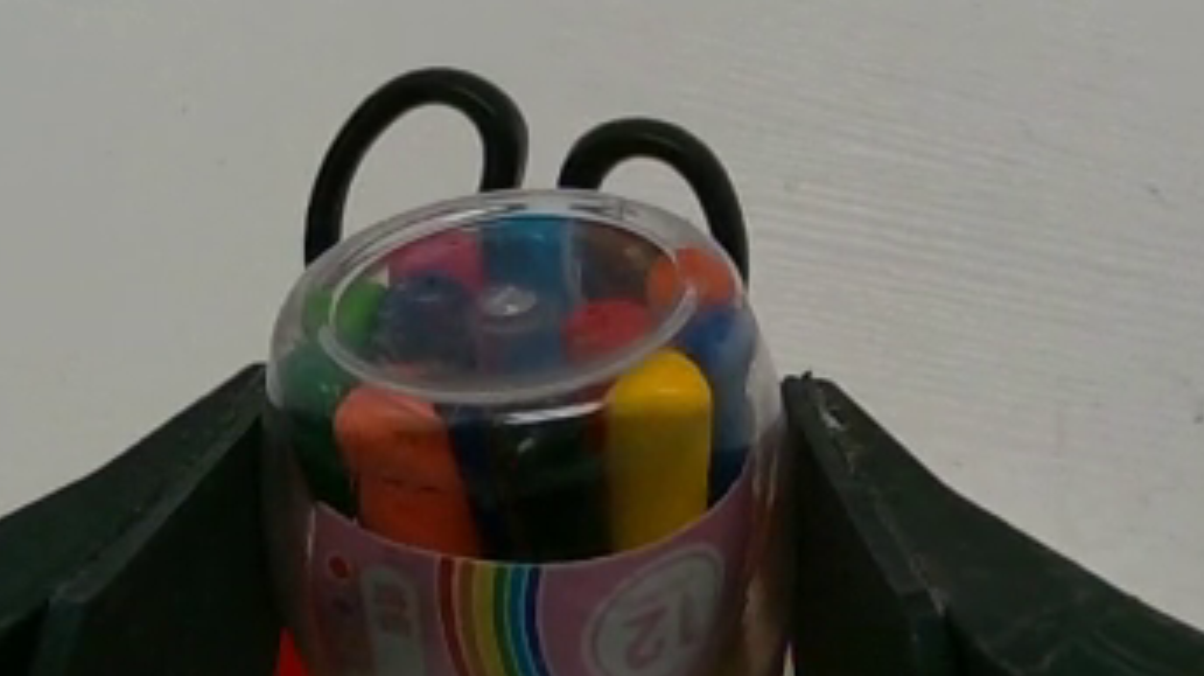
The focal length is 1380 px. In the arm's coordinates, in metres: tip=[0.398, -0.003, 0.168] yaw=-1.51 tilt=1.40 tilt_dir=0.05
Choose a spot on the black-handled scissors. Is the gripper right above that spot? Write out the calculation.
Black-handled scissors: at (628, 138)
Where the gripper would land: (540, 402)
Offset right in the image ≈ 0.020 m
Offset up in the image ≈ 0.139 m
Image right, in the arm's axes = (cos(yaw), sin(yaw)) = (cos(-1.51), sin(-1.51)) = (0.061, -0.998)
Image up, in the arm's axes = (-sin(yaw), cos(yaw)) = (0.998, 0.061)
Move = offset right · image right + offset up · image up = 0.020 · (0.061, -0.998) + 0.139 · (0.998, 0.061) = (0.140, -0.011) m
New position = tip + move = (0.398, -0.003) + (0.140, -0.011) = (0.538, -0.014) m
Length of the move = √(0.140² + (-0.011)²) = 0.140 m
Lined up (within 0.02 m)? 0.140 ≥ 0.02, so no
